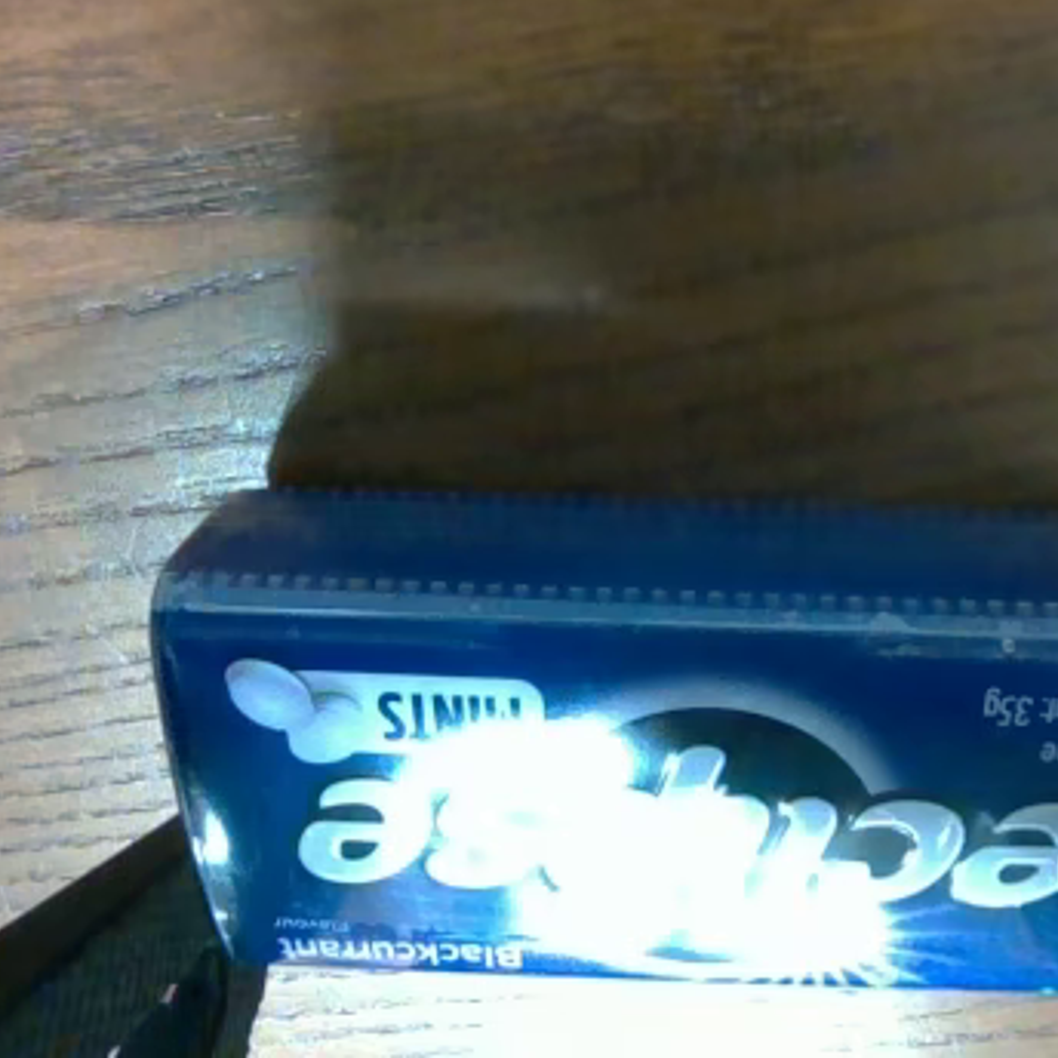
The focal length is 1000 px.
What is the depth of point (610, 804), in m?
0.076
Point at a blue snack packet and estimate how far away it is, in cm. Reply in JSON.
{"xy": [592, 736], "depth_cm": 7.3}
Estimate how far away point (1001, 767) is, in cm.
7.3
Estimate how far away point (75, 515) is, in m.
0.093
